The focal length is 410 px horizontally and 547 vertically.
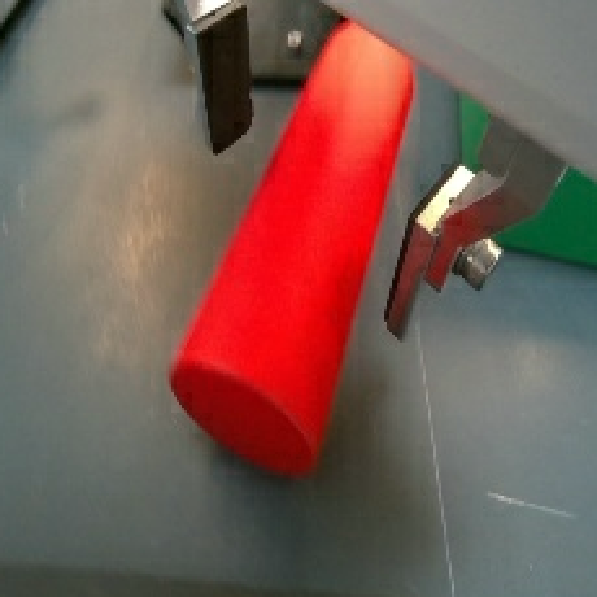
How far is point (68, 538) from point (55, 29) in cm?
26.2

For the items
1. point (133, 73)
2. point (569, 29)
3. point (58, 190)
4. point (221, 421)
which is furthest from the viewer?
point (133, 73)

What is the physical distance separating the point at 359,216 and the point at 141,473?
0.339 feet

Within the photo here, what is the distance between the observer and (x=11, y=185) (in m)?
0.205

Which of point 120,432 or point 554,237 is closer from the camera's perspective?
point 120,432

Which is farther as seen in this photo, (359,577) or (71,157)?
(71,157)

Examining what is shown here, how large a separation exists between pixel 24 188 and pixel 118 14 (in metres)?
0.137

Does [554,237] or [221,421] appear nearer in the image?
[221,421]

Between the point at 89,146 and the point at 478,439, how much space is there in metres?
0.221

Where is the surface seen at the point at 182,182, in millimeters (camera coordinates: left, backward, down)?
(60, -208, -45)

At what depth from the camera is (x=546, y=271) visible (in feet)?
0.620

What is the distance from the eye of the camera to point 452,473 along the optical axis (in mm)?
146

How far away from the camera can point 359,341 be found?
0.556ft

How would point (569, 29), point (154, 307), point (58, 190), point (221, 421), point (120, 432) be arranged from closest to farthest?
point (569, 29), point (221, 421), point (120, 432), point (154, 307), point (58, 190)

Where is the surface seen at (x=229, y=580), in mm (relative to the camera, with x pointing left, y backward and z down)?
(22, -129, 67)

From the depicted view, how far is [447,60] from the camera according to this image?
0.205ft

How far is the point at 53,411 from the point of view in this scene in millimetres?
152

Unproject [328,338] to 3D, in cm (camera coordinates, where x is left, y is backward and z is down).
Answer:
(-0.9, -12.2, 0.9)

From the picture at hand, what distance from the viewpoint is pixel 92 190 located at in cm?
20.5

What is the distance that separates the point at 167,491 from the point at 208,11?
4.88 inches

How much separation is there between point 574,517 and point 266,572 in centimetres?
10.6

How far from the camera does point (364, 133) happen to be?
0.522 feet

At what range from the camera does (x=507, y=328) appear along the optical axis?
0.572 feet
